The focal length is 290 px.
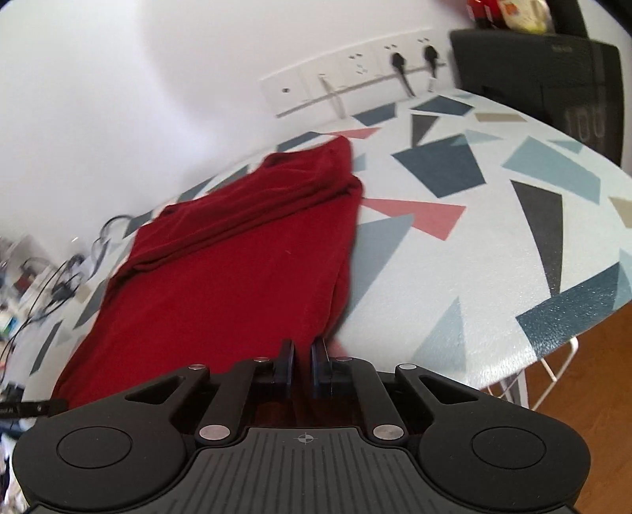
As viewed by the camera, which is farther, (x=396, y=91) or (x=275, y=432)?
(x=396, y=91)

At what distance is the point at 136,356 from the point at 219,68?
0.596 metres

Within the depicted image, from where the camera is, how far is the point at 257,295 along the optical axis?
0.234 metres

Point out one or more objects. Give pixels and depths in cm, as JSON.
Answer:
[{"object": "table", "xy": [493, 237], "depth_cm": 20.9}]

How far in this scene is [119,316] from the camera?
12.36 inches

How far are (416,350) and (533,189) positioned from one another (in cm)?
21.5

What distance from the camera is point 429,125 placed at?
0.406 meters

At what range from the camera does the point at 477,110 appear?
391 millimetres

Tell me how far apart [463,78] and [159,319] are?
28.50 inches

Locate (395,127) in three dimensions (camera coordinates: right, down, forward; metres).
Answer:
(0.161, -0.253, 0.448)

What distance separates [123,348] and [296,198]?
0.803ft

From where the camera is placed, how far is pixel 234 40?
474mm

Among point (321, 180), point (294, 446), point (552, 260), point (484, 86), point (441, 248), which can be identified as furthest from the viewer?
point (484, 86)

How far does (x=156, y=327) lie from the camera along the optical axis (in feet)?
0.848

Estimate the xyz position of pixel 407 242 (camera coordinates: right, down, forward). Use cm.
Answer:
(9.3, -2.7, 24.8)

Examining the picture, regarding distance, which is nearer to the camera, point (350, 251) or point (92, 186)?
point (350, 251)

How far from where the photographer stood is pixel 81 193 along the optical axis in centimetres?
67.0

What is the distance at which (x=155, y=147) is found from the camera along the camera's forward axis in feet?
2.036
